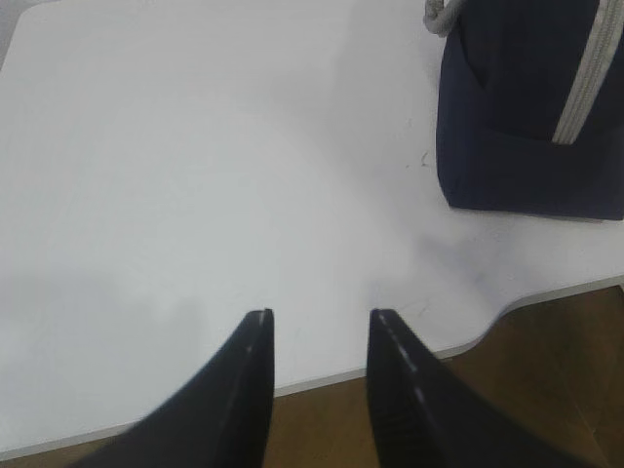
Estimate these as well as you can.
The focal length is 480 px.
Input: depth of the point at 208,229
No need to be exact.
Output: 431 mm
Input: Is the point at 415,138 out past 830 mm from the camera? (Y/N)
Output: N
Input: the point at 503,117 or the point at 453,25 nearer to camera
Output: the point at 503,117
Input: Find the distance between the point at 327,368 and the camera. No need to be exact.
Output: 356 mm
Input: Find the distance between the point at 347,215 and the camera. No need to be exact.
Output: 419 mm
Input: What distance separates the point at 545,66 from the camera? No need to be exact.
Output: 299 mm
